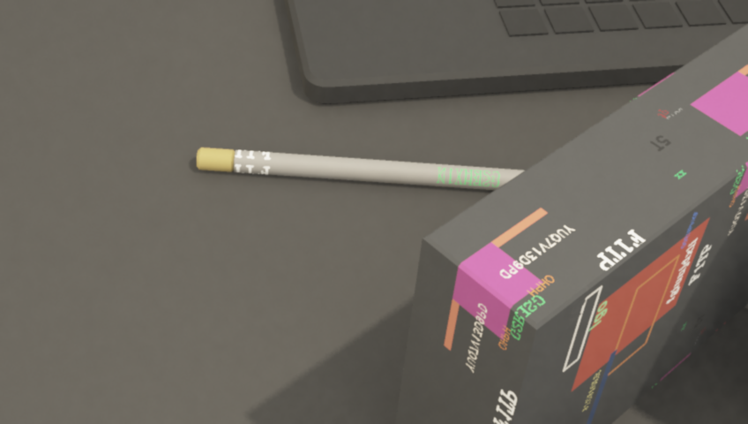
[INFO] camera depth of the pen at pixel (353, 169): 40.9 centimeters
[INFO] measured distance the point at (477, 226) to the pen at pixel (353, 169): 14.0 centimeters
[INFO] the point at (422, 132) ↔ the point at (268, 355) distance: 11.8 centimeters
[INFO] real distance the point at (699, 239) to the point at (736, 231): 2.7 centimeters
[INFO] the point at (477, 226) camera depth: 27.3 centimeters
